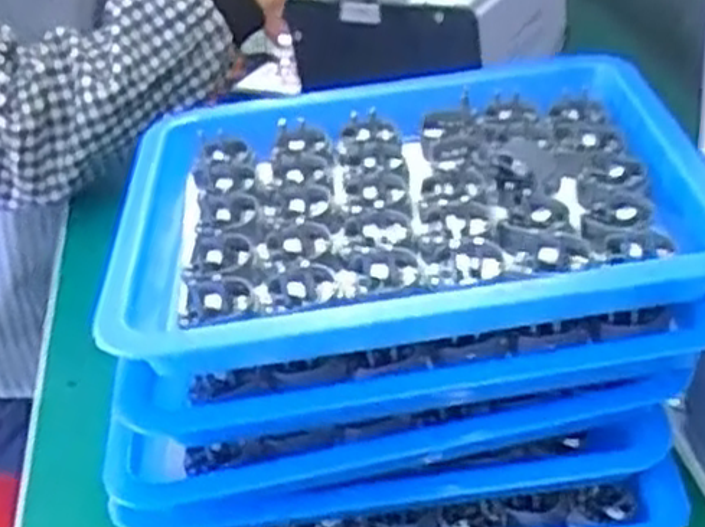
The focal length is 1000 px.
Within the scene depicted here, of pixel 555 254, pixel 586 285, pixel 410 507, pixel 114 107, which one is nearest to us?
pixel 586 285

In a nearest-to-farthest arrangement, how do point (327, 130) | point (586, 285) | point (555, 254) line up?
point (586, 285)
point (555, 254)
point (327, 130)

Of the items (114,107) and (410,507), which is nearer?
(410,507)

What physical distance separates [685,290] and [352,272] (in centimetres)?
11.6

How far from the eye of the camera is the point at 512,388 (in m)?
0.354

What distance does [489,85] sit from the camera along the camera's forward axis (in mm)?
439

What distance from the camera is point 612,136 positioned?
16.16 inches

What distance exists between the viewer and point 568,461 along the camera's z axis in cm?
37.5

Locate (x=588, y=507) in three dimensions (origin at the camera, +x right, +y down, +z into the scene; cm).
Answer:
(9.8, 10.1, 41.4)

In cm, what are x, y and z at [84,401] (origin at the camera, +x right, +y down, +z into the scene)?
(-20.0, 10.2, 76.4)

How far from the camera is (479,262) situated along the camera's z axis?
35.5 centimetres

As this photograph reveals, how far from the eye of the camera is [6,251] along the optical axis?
78.0 centimetres

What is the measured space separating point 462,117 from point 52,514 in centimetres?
50.9

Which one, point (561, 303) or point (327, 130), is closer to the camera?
point (561, 303)

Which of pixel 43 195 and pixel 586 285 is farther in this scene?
pixel 43 195

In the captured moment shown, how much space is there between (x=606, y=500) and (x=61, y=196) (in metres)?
0.423

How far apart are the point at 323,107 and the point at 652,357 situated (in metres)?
0.198

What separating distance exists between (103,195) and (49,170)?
0.040 metres

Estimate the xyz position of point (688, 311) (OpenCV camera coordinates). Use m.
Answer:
(0.115, 0.017, 0.337)

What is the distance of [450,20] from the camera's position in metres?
0.545

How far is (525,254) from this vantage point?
1.161 feet

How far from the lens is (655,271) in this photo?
0.311 m

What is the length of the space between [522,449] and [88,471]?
19.45 inches
